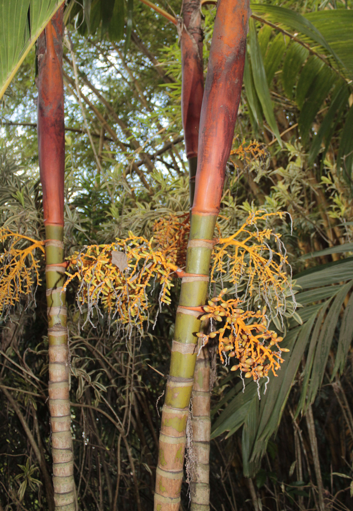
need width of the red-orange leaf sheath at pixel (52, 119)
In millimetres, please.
Somewhere near 63 mm.

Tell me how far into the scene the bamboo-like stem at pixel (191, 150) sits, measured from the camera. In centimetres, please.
It's roughly 125 cm from the lens.

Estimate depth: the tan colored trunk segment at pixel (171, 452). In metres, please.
That's 0.98 m.

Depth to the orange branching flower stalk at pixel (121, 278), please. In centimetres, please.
It's about 107 cm away.

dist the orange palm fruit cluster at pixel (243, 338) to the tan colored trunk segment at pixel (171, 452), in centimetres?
That's roughly 28 cm.

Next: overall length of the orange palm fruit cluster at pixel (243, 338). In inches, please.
Somewhere around 8 in.

